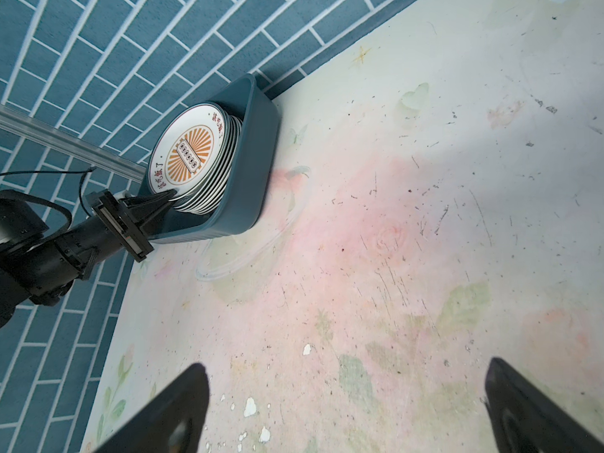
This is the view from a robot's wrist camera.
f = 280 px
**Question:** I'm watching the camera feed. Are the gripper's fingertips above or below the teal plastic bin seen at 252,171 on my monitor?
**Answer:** below

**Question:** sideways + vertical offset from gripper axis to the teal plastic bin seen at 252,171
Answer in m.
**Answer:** left 0.125 m, down 0.047 m

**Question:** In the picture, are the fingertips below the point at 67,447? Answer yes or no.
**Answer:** no

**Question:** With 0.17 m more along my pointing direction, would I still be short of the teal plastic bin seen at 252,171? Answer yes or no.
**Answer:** yes

